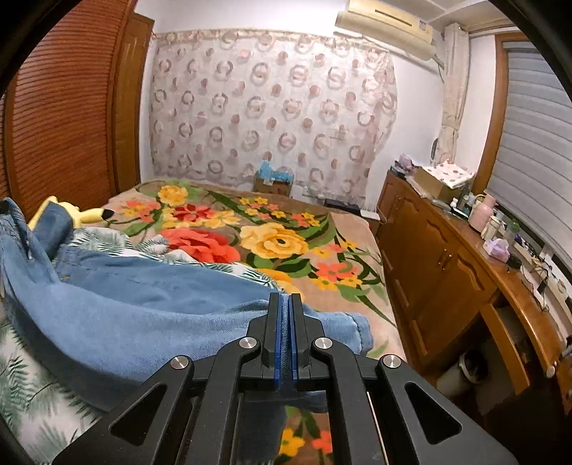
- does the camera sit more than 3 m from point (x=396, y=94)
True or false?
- false
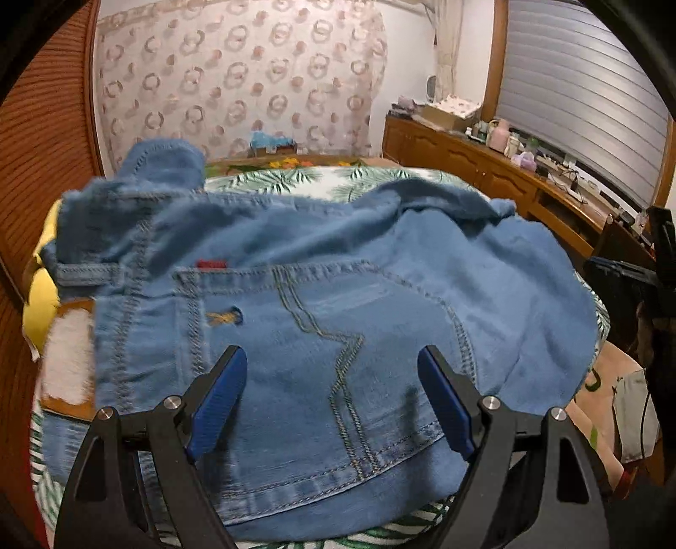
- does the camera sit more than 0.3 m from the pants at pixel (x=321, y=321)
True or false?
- false
